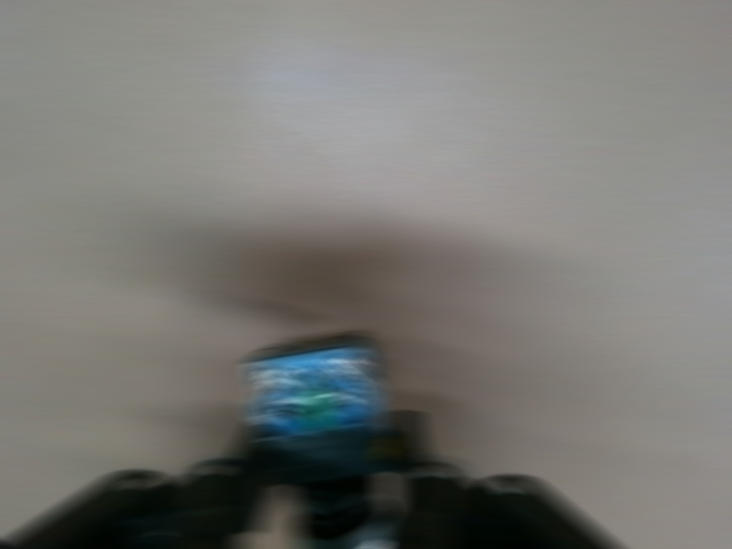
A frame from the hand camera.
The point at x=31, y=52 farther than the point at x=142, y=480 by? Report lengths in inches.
~1.5 inches.
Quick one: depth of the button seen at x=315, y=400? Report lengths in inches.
~5.2 inches.
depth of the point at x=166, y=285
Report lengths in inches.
~6.4 inches.
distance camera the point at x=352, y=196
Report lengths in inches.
~6.2 inches.
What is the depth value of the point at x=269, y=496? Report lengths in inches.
~5.5 inches.
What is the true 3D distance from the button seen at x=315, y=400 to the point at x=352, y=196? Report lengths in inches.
~2.8 inches.
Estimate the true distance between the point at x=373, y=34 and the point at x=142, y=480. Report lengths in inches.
~5.9 inches.
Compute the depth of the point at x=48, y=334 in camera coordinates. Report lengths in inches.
~6.6 inches.
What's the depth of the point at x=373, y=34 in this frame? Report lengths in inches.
~5.8 inches.
